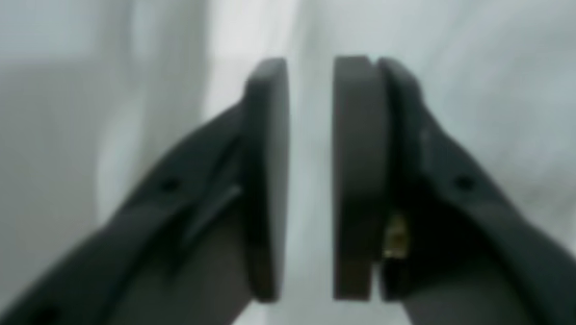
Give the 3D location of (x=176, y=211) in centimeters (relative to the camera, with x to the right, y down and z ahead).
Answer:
(-1.5, 0.6, 7.7)

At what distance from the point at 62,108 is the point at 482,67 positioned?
0.463ft

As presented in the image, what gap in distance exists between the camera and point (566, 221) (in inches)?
6.30

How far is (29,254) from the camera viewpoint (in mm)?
229

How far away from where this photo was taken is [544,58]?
15.1 centimetres

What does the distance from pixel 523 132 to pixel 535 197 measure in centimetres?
1.9

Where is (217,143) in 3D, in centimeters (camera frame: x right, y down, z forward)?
(-1.1, -0.3, 9.4)

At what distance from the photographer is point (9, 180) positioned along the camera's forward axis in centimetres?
22.0

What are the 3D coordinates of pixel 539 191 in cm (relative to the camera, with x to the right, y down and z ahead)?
(7.3, 0.8, 16.0)

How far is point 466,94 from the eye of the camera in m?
0.159

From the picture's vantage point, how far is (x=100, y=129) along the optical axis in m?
0.200

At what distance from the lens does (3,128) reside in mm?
213

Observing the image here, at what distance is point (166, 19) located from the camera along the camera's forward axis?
0.590ft

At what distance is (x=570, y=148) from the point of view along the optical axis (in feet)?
0.510
